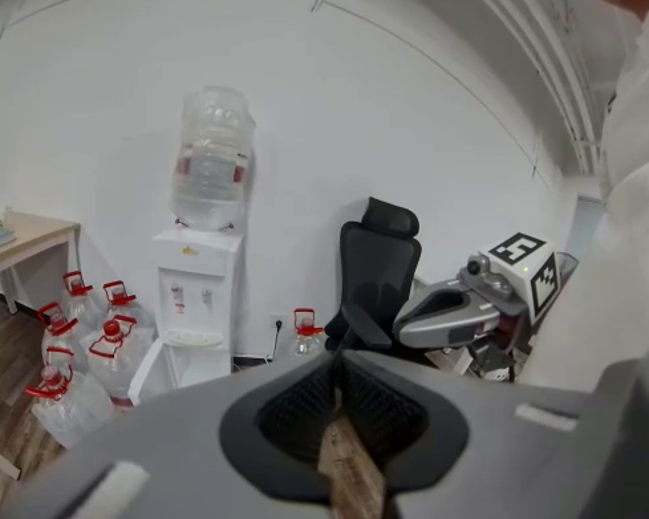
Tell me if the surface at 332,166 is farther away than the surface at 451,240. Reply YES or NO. NO
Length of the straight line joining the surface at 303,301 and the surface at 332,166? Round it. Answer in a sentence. The straight-line distance between the surface at 303,301 and the surface at 332,166 is 69 cm.
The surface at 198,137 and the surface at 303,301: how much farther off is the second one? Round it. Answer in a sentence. How much farther the surface at 303,301 is than the surface at 198,137 from the camera: 53 cm.
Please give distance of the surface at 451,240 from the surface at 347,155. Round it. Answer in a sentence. distance from the surface at 451,240 to the surface at 347,155 is roughly 87 cm
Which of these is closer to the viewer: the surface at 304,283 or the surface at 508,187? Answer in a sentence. Between the surface at 304,283 and the surface at 508,187, the lens is nearest to the surface at 304,283.
